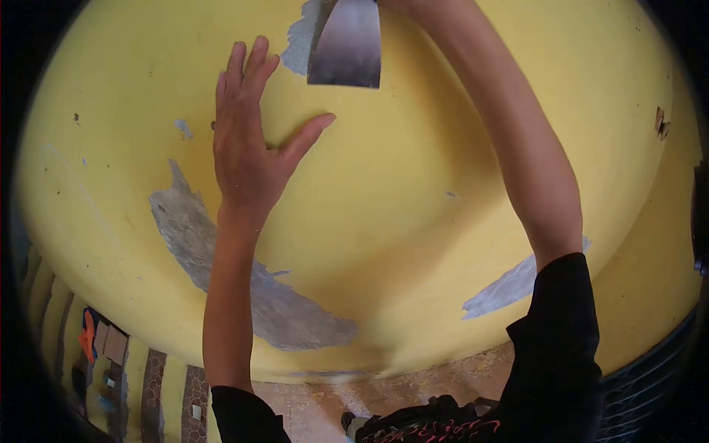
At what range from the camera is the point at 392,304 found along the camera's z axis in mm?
435

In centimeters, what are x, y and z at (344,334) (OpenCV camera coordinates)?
(-4.8, 31.0, 54.5)

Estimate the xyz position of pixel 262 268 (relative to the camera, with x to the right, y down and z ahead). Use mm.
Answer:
(-158, 80, 326)

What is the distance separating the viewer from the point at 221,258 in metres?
0.198

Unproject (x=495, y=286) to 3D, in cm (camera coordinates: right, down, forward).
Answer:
(33.6, 17.5, 48.3)

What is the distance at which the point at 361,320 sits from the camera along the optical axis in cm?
48.6

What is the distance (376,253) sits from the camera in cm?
31.5

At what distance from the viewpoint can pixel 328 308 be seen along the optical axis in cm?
43.0

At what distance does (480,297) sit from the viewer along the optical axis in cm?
51.0

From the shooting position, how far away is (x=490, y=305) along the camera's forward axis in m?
0.571

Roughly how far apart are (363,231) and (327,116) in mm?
154

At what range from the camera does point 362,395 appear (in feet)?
3.722

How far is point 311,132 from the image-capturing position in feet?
0.573
